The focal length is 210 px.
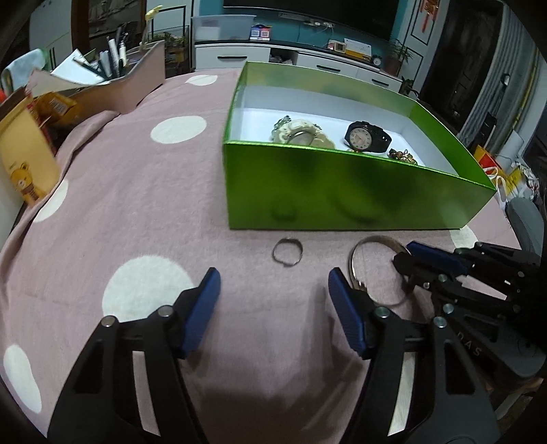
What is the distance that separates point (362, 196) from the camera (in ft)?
0.41

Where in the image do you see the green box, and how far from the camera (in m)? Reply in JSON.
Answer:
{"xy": [342, 191], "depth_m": 0.122}

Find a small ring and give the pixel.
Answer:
[288,252]

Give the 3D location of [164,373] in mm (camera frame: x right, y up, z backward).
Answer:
(-32, -47, -43)

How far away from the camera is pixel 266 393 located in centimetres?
8.6

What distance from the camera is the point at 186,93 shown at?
29.6cm

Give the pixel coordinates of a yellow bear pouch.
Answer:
[24, 164]

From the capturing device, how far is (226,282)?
4.93 inches

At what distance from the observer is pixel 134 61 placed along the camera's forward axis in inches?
8.93

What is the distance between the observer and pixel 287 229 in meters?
0.15

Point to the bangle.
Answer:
[376,239]

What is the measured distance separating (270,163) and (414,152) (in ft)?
0.96

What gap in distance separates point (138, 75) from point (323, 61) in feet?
5.69

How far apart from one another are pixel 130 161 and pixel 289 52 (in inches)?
72.13

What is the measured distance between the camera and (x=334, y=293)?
0.347 feet

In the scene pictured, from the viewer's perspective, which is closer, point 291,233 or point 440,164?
point 291,233

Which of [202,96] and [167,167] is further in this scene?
[202,96]

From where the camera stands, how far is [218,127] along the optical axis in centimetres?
23.2

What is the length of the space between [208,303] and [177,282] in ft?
0.12

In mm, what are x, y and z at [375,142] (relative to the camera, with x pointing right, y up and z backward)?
(122, 89, -219)

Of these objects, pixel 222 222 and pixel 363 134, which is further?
pixel 363 134
